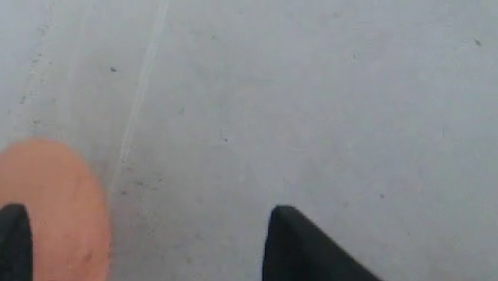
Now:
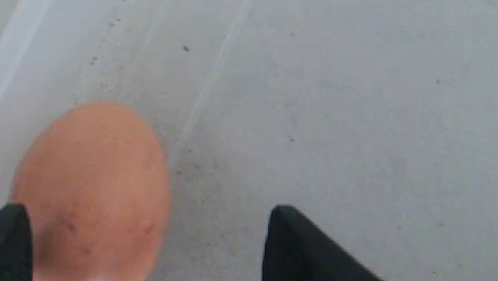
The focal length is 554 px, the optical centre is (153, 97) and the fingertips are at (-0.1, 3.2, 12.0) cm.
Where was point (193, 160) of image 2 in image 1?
[135, 177]
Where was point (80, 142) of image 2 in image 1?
[20, 177]
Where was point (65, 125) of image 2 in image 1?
[4, 164]
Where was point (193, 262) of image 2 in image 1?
[152, 277]
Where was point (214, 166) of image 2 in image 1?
[157, 179]
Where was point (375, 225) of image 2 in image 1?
[323, 208]
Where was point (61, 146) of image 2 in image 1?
[1, 184]
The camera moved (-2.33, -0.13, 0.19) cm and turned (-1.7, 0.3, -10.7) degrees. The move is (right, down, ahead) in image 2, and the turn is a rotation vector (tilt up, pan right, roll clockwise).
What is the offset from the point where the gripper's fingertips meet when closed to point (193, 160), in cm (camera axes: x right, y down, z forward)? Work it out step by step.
In image 1: (135, 177)
Lens distortion: small
With the camera's turn undone = (135, 177) rotated by (1.7, -0.3, 10.7) degrees = (119, 155)
Parallax in x = 119 - 193 = -74 px
Pixels from centre = 119 - 153 = -34 px
Depth = (focal length · move right - pixels from centre · move ahead) / parallax = (554 · (-2.33) - (-34) · 0.19) / (-74) = (-1290.82 - (-6.46)) / (-74) = -1284.36 / (-74) = 17.4 cm
Right of the camera = (x - centre x) · depth / focal length = (193 - 153) · 17.4 / 554 = 1.3 cm
Down from the camera = (y - centre y) · depth / focal length = (160 - 97) · 17.4 / 554 = 2.0 cm
Offset = (right, down, depth) - fingertips = (1.3, 2.0, 17.4) - (-0.1, 3.2, 12.0) = (1.4, -1.2, 5.4) cm
If I closed now, would that point be between the fingertips? no
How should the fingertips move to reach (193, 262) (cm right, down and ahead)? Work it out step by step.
In image 1: (152, 277)
Lens distortion: small
With the camera's turn undone = (152, 277) rotated by (1.7, -0.3, 10.7) degrees = (118, 256)
Parallax in x = 118 - 193 = -75 px
Pixels from centre = 118 - 153 = -35 px
Depth = (focal length · move right - pixels from centre · move ahead) / parallax = (554 · (-2.33) - (-35) · 0.19) / (-75) = (-1290.82 - (-6.65)) / (-75) = -1284.17 / (-75) = 17.1 cm
Right of the camera = (x - centre x) · depth / focal length = (193 - 153) · 17.1 / 554 = 1.2 cm
Down from the camera = (y - centre y) · depth / focal length = (262 - 97) · 17.1 / 554 = 5.1 cm
Offset = (right, down, depth) - fingertips = (1.2, 5.1, 17.1) - (-0.1, 3.2, 12.0) = (1.3, 1.9, 5.1) cm
If I closed now, would that point be between the fingertips? no
